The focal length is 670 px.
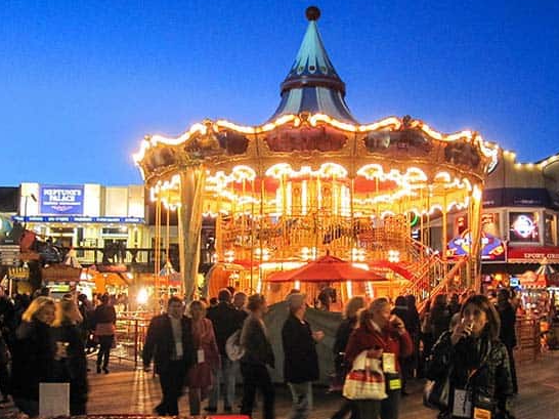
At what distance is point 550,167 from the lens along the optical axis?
125 feet

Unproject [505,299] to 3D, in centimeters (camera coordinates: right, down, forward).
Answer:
(363, 145, 1080)

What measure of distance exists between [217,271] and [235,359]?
1154 centimetres

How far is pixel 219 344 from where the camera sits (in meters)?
9.12

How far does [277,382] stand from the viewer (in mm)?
11363

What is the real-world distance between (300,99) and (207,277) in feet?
19.4

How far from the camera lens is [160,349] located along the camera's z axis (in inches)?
287

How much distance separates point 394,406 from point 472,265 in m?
12.2

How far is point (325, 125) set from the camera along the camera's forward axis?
15.1 m

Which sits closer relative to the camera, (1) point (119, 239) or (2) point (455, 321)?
(2) point (455, 321)

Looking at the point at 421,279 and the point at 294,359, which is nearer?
the point at 294,359

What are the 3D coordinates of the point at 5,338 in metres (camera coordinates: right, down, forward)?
(-4.28, 2.01, 10.40)

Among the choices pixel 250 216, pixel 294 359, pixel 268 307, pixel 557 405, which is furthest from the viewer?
pixel 250 216

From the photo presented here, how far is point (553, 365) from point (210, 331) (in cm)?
1113

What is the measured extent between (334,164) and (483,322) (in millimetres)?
12073

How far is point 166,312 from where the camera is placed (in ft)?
25.5

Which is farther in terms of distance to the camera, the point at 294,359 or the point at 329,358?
the point at 329,358

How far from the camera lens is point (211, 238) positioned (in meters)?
46.1

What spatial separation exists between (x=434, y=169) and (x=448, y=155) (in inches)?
20.1

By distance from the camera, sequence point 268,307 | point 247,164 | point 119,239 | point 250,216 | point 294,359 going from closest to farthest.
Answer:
point 294,359 < point 268,307 < point 247,164 < point 250,216 < point 119,239

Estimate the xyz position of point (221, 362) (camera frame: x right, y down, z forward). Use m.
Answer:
(-0.83, 2.19, 9.56)

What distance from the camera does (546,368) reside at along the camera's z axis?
15465 mm

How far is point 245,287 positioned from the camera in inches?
761
